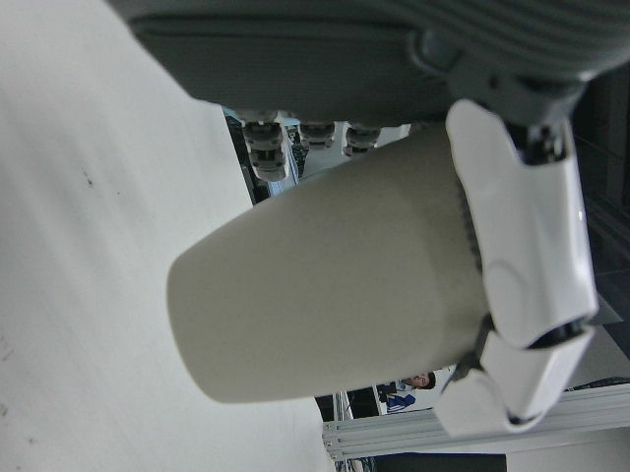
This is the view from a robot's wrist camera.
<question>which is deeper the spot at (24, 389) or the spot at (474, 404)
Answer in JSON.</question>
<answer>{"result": "spot at (24, 389)"}</answer>
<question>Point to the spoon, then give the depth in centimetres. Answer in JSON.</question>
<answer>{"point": null, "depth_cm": null}</answer>
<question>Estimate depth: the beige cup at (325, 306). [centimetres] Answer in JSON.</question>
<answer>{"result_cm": 11.1}</answer>
